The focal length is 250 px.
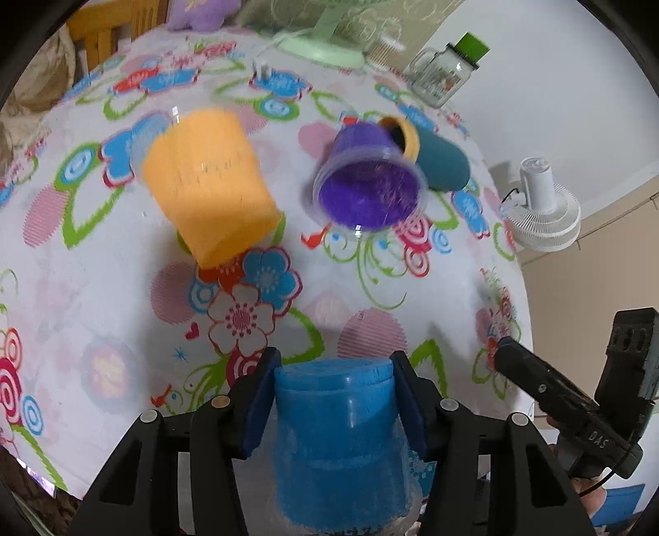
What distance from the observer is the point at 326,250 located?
180 mm

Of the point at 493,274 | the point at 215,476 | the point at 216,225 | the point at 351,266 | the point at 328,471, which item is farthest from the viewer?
the point at 493,274

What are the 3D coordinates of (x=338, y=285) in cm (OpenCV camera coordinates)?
(0.4, -0.2, 17.6)

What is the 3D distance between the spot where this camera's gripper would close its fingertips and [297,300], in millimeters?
46

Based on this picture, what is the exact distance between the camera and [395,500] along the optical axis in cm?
7.4

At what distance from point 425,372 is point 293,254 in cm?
13.5

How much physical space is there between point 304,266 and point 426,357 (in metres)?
0.12

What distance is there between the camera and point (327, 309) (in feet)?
0.55

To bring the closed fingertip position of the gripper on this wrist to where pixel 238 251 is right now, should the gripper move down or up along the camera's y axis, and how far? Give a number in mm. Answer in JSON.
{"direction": "up", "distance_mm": 56}

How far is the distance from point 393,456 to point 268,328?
0.10 metres

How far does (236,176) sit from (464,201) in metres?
0.29

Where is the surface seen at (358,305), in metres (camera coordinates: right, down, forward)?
(0.019, 0.012, 0.177)

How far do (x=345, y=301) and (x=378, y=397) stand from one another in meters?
0.09

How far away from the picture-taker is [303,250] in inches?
6.80

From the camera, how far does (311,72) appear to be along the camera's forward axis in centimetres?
25.8

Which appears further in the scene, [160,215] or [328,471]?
[160,215]

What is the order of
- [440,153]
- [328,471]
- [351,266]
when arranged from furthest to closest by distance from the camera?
[440,153], [351,266], [328,471]

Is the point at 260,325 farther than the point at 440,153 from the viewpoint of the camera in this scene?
No

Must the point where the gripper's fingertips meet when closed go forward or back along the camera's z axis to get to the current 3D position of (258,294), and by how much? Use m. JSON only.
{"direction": "forward", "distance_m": 0.021}

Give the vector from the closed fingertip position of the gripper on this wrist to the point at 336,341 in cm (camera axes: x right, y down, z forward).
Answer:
(0.3, 0.0, 3.3)

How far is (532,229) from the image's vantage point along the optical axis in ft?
1.77

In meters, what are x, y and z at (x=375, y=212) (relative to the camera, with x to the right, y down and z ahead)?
(0.035, -0.060, 0.195)

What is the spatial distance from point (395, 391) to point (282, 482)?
0.209 feet

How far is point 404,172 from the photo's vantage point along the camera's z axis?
0.15 meters

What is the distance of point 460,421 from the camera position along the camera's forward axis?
66 millimetres

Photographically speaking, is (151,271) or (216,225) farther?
(151,271)

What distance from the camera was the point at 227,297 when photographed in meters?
0.14
